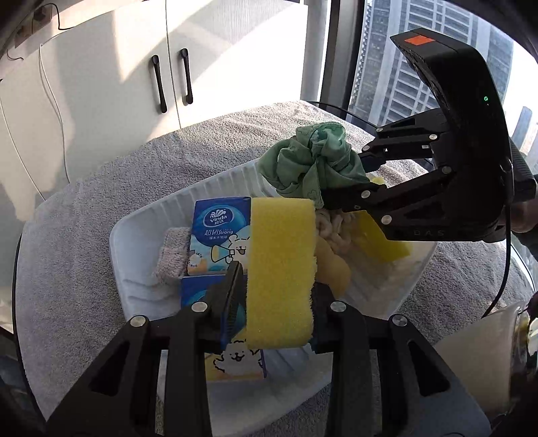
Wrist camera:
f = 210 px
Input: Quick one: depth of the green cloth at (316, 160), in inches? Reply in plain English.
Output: The camera sees the green cloth at (316, 160) at a depth of 5.8in.
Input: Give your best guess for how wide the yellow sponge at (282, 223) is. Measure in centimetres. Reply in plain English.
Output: A gripper closing on the yellow sponge at (282, 223) needs an opening of about 3.1cm.
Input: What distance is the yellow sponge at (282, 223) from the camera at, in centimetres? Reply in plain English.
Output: From the viewpoint of this photo, the yellow sponge at (282, 223) is 10.4cm away.
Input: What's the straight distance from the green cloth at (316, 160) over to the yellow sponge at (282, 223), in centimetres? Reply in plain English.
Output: The Euclidean distance from the green cloth at (316, 160) to the yellow sponge at (282, 223) measures 6.9cm.
